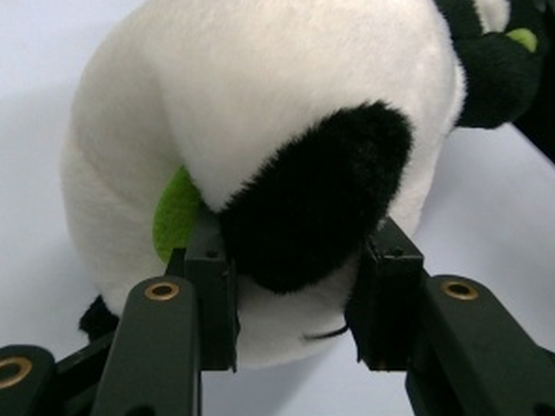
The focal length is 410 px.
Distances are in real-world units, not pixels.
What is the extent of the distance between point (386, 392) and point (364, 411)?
0.062ft

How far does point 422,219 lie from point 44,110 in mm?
259

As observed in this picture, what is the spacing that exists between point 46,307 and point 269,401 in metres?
0.106

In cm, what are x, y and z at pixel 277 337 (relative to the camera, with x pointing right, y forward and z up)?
(0.0, 9.8, -3.1)

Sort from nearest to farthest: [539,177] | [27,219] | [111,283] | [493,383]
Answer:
[493,383]
[111,283]
[27,219]
[539,177]

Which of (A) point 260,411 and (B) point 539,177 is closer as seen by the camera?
(A) point 260,411

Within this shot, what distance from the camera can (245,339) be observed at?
10.6cm

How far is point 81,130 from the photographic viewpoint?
97 millimetres

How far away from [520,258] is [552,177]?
162 mm

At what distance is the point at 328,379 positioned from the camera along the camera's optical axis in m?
0.206

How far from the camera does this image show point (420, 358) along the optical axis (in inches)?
2.95

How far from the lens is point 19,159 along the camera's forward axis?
0.189m

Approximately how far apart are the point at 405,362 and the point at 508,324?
0.024 m

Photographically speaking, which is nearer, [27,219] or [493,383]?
[493,383]

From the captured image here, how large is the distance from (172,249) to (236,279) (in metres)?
0.019

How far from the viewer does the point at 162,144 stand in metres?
0.088

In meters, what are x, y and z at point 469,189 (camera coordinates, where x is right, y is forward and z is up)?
(0.164, 0.362, 0.016)

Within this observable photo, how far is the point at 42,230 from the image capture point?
178 millimetres

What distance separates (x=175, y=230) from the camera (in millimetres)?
97

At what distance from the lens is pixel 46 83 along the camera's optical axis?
0.219 meters

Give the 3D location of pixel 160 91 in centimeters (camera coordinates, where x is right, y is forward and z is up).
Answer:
(-2.7, 9.2, 2.7)

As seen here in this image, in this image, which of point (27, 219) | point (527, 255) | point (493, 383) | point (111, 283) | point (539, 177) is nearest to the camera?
point (493, 383)

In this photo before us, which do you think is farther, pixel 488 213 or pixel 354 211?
pixel 488 213
